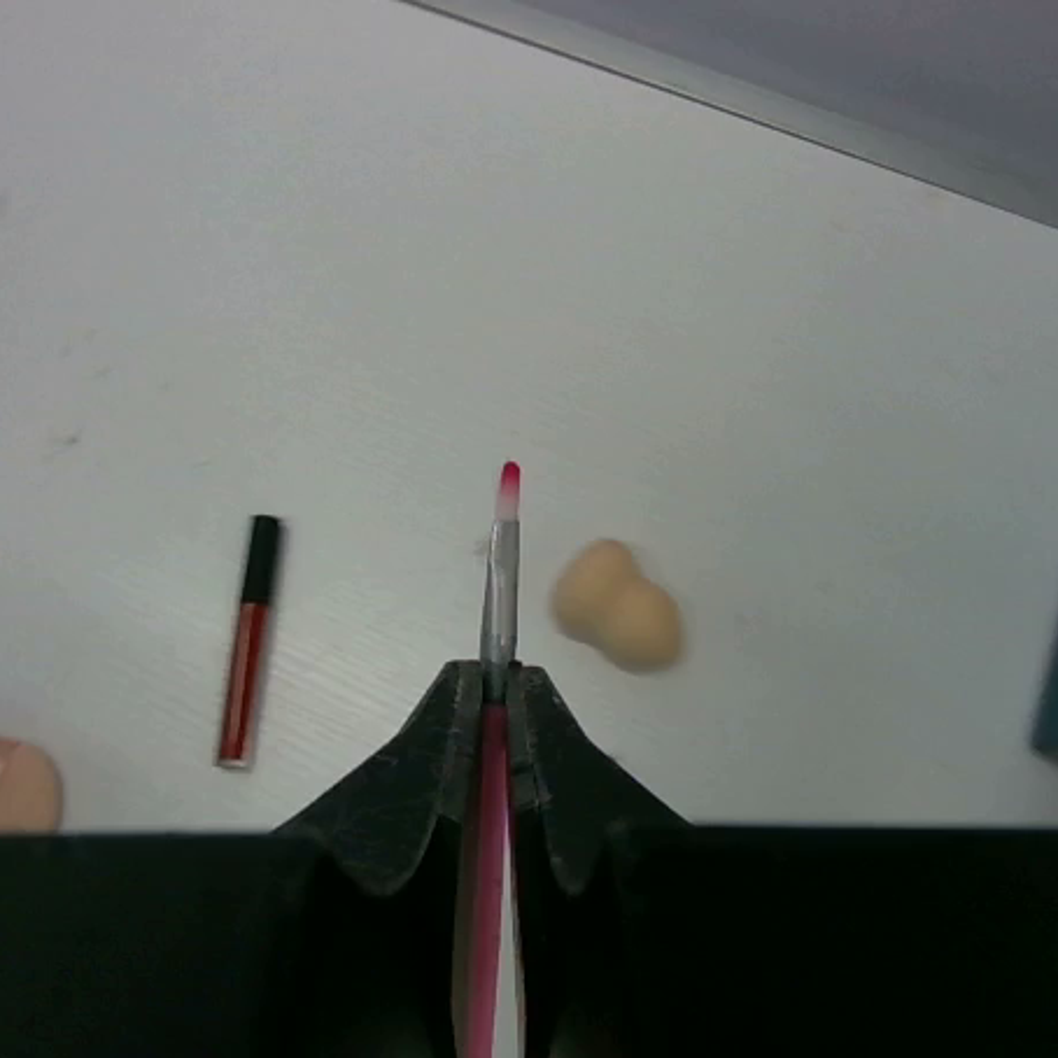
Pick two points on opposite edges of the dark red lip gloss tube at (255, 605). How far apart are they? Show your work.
True size: about 10.1 cm
Endpoints: (232, 769), (268, 517)
Size in the image = sqrt((268 - 232)^2 + (769 - 517)^2) = 255 px
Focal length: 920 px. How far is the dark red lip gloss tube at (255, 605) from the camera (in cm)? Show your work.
Depth = focal length * true size / size in the image = 920 * 10.1 / 255 = 36.4 cm
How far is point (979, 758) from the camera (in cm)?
36.3
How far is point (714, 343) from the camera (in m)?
0.415
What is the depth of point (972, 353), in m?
0.414
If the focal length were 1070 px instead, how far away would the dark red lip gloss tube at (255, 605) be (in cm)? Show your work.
Depth = focal length * true size / size in the image = 1070 * 10.1 / 255 = 42.4 cm
